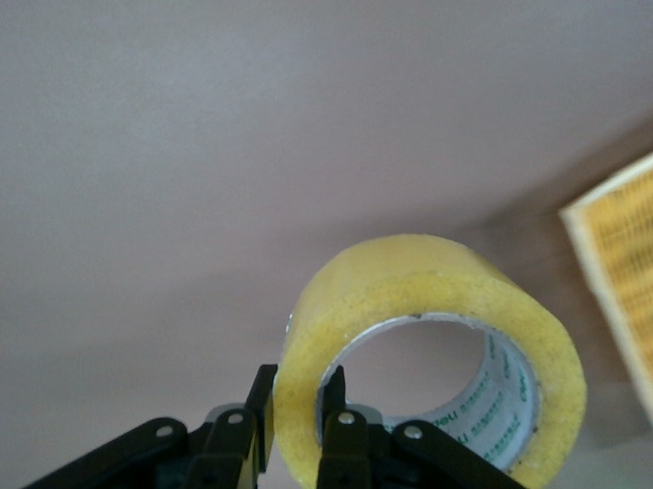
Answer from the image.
Q: If I drew a straight line from the tape at (x=429, y=347) to pixel (x=150, y=442), how long would it be?
A: 12.0 in
Q: Can you see whether the tape at (x=429, y=347) or pixel (x=500, y=77) is farther from the camera?
A: the tape at (x=429, y=347)
Q: Does pixel (x=457, y=272) lie farther from the camera than pixel (x=150, y=442)?
A: yes
